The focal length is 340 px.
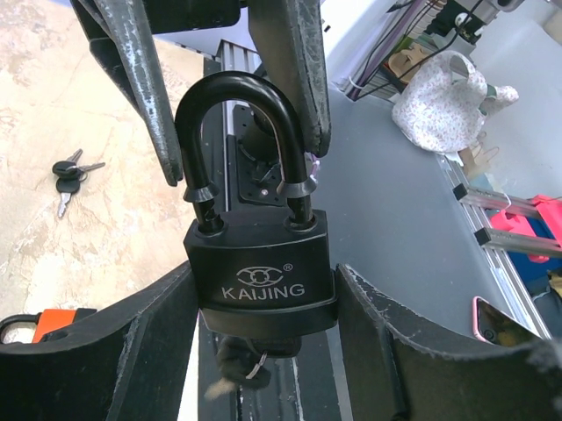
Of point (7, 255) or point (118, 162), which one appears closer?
point (7, 255)

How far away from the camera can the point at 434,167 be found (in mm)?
773

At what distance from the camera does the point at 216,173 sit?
1.592ft

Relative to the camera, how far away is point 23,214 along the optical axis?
13.40 inches

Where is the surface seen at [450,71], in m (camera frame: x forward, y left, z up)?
(0.682, -0.329, 0.286)

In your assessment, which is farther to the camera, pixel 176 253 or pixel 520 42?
pixel 520 42

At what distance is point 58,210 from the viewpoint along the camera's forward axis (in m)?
0.357

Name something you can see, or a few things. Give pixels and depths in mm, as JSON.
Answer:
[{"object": "black padlock", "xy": [261, 264], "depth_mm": 121}]

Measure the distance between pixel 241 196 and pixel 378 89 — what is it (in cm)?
57.6

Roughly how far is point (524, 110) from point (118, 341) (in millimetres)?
2081

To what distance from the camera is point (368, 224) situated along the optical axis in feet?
1.826

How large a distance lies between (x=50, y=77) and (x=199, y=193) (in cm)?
47.1

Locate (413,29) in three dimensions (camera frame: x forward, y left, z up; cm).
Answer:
(80.5, -30.0, 43.7)

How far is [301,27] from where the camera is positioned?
0.299ft

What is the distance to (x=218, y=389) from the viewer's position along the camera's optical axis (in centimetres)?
33.1

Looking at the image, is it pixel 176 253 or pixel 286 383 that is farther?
pixel 176 253

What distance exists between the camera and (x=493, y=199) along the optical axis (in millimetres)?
761

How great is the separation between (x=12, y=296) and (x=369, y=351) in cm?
34.0
